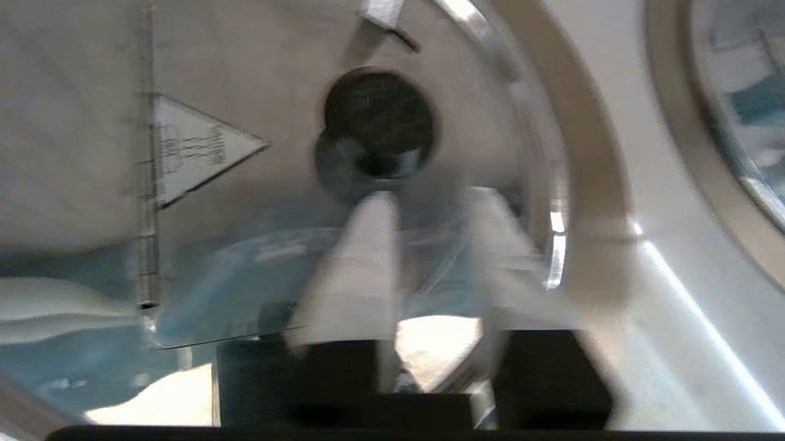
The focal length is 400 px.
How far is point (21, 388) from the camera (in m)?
0.119
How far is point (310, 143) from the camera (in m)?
0.168
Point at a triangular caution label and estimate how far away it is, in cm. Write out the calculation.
Position in the image: (205, 146)
Endpoints: (176, 200), (213, 118)
Size in the image = √((213 − 176)² + (200 − 118)²) = 90 px
Real size ≈ 3.7 cm
Depth = focal length × real size ÷ size in the image = 400 × 3.7 ÷ 90 = 16.4 cm
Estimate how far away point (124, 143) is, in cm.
14.9
